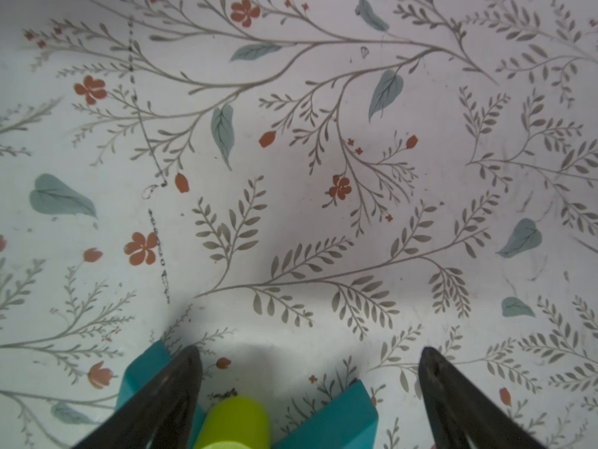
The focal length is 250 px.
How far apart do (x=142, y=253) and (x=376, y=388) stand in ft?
0.47

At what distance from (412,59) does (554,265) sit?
14.9 cm

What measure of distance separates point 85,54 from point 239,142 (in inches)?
3.49

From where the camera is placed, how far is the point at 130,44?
0.14 meters

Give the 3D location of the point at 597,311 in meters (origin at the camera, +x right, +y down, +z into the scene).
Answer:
(0.189, 0.051, 0.150)

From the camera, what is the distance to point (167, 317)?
0.436ft

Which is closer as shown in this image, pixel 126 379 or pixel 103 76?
pixel 126 379

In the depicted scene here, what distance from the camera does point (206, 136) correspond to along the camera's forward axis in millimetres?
138

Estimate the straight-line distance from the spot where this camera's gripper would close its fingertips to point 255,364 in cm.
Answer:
5.2

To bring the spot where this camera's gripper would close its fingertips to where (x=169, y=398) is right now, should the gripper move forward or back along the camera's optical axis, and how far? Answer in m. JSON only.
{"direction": "back", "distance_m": 0.017}

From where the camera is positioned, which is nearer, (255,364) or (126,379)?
(126,379)

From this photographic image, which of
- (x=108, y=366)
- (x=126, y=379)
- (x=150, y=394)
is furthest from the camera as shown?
(x=108, y=366)

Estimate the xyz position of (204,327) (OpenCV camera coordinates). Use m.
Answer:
(-0.049, 0.050, 0.134)

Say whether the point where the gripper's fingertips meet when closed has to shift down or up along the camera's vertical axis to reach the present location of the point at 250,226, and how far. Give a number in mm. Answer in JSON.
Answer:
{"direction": "up", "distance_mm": 48}

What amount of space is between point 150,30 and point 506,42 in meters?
0.21

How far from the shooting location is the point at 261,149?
0.14 m

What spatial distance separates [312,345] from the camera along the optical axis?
0.450ft

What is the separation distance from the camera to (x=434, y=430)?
0.08 m

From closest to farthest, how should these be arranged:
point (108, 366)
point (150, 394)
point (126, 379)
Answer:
1. point (150, 394)
2. point (126, 379)
3. point (108, 366)

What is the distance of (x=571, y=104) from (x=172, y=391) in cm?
26.1

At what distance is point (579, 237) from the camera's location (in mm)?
152

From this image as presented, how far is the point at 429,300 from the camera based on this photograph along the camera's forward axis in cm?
14.3

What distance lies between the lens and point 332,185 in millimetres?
142

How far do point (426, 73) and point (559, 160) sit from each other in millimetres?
102

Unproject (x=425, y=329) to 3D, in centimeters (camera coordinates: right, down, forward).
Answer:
(7.3, 5.6, 14.2)

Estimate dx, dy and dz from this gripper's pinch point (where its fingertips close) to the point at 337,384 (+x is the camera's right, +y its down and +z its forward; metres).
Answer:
(0.016, 0.032, 0.041)
